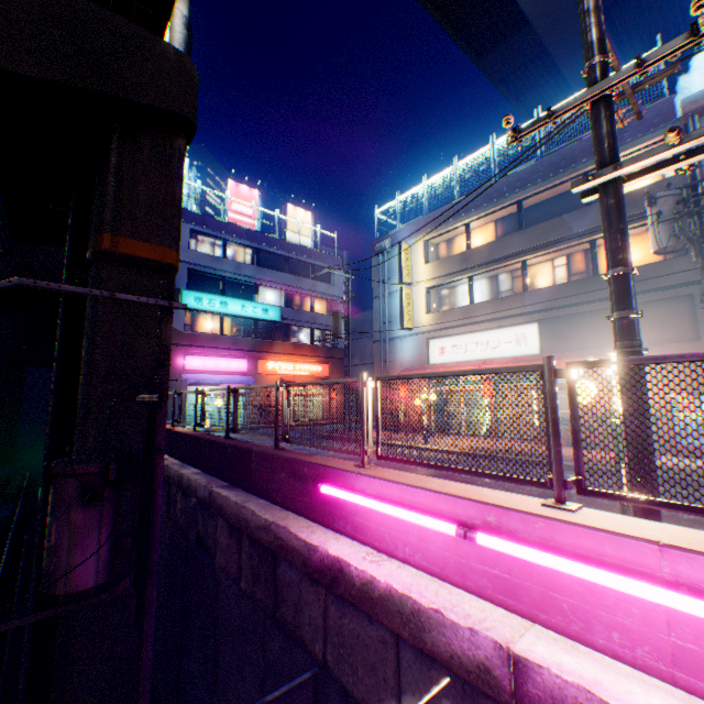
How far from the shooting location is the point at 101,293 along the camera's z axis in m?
5.19

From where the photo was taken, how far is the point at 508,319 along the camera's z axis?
16734mm

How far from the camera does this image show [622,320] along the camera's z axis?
3342mm

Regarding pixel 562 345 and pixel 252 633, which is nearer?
pixel 252 633

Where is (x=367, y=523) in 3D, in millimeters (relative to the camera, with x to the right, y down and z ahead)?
(195, 2090, 4301)

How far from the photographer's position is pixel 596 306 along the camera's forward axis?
14031 mm

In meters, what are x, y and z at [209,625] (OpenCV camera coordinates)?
(-2.82, 5.40, 6.96)

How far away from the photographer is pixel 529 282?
56.2ft

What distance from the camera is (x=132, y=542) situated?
17.1ft

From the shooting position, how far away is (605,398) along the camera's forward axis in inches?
534

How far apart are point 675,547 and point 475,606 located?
4.94 feet

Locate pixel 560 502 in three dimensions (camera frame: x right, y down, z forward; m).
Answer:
(1.77, 1.27, 2.99)

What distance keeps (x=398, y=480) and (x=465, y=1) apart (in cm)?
2963

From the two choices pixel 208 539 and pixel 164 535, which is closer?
pixel 208 539

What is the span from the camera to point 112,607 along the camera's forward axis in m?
6.25

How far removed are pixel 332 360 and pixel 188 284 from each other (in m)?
13.7

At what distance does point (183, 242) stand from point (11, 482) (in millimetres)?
38591

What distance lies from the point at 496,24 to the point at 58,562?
33.0 m

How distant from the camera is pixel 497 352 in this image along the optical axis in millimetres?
17250

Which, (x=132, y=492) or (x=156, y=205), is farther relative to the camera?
(x=156, y=205)

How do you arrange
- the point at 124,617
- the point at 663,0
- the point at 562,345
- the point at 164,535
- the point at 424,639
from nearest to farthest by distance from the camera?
the point at 424,639, the point at 124,617, the point at 164,535, the point at 562,345, the point at 663,0

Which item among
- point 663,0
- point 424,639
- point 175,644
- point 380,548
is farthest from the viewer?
point 663,0

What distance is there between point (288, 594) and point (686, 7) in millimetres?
36831
